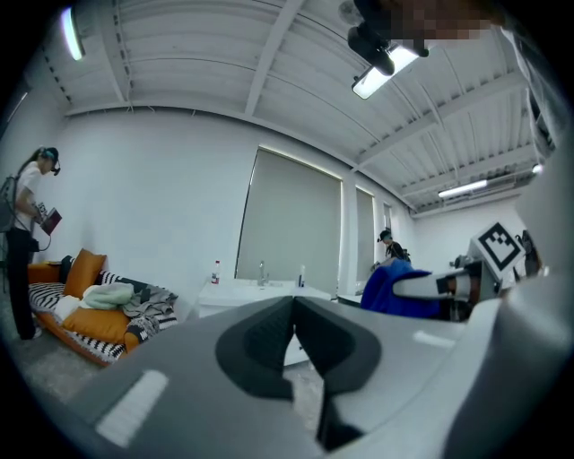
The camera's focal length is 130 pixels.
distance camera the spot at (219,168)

About 1347 millimeters.

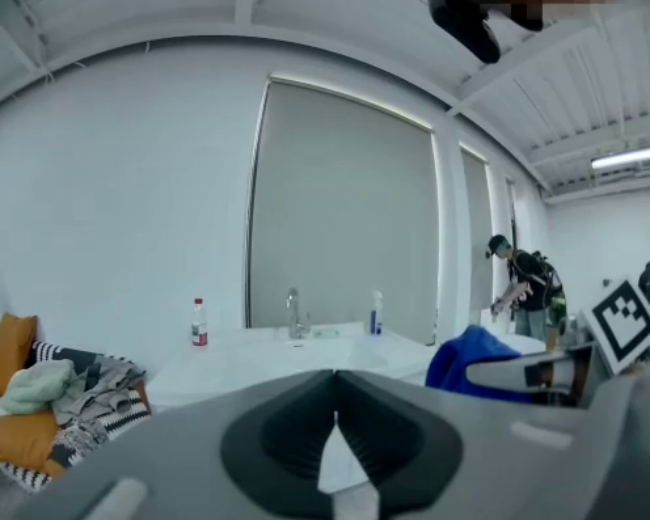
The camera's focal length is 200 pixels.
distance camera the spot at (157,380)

About 404 millimeters.

